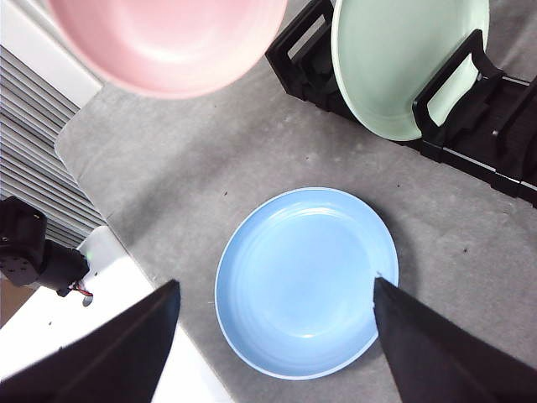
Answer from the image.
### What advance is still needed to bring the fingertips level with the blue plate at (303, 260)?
Around 25.2 centimeters.

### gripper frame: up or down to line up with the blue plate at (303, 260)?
Down.

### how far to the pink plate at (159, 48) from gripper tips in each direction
9.4 centimeters left, then 7.6 centimeters up, then 22.8 centimeters forward.

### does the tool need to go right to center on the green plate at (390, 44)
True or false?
True.

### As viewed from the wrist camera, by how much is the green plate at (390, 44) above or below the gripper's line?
8.0 centimeters up.

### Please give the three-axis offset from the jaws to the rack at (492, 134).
18.4 centimeters right, then 0.7 centimeters up, then 21.6 centimeters forward.

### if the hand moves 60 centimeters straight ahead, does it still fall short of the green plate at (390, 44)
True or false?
False.

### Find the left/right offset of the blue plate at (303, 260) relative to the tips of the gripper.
3.0 centimeters right.

